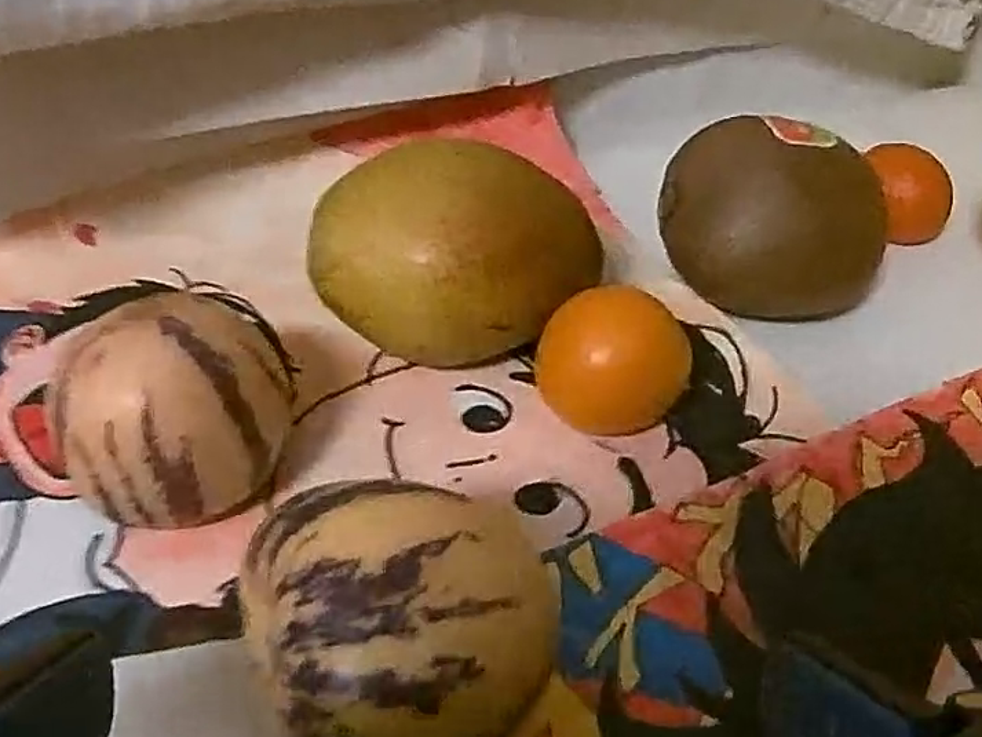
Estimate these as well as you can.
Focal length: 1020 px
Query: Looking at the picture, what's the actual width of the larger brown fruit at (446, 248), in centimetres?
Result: My estimate is 5.8 centimetres.
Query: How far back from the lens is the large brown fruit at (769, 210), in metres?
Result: Its depth is about 0.246 metres.
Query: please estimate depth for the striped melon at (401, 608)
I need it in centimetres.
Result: About 14.5 centimetres from the camera.
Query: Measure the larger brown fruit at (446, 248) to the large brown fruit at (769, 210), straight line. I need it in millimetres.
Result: About 85 millimetres, straight-line.
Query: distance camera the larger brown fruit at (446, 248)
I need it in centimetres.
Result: 22.7 centimetres, roughly.
